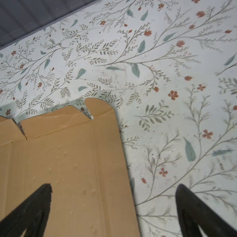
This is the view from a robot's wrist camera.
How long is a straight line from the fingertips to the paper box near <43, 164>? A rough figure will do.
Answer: 230 millimeters
